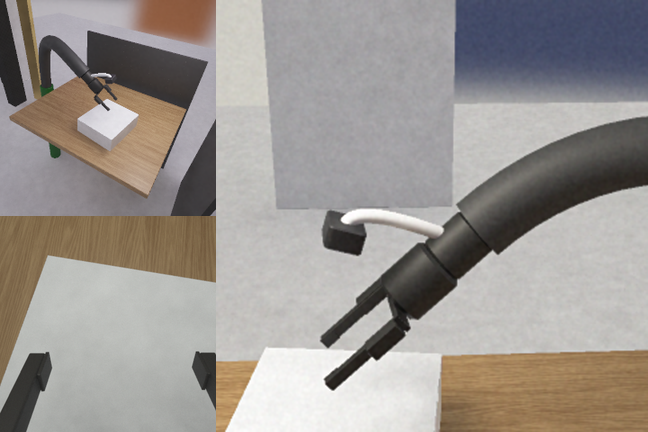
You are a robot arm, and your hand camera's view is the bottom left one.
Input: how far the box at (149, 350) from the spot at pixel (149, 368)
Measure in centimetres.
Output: 1.6 centimetres
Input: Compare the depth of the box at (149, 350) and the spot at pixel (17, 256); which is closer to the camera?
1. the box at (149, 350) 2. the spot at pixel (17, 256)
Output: 1
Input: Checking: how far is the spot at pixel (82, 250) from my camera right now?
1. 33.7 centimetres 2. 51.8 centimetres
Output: 1
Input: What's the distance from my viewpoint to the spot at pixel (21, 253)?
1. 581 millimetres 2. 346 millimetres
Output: 2
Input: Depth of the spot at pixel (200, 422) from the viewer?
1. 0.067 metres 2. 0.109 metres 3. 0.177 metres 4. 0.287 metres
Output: 3
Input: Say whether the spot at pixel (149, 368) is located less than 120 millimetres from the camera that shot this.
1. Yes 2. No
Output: 2
